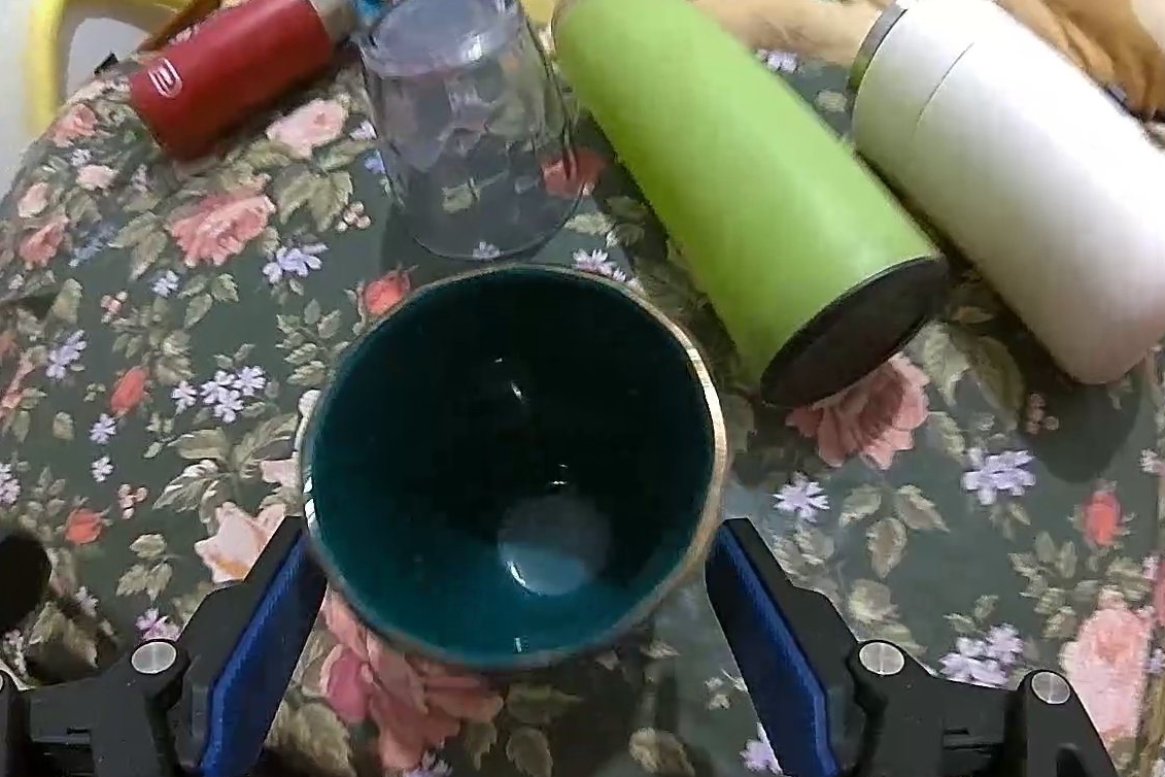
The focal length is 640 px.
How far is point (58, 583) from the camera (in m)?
0.20
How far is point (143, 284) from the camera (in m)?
0.26
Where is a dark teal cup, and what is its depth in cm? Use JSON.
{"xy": [515, 452], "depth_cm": 15.1}
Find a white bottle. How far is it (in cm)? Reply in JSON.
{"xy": [990, 132], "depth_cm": 14.1}
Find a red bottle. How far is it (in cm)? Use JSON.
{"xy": [258, 47], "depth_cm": 27.3}
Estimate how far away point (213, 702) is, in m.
0.07
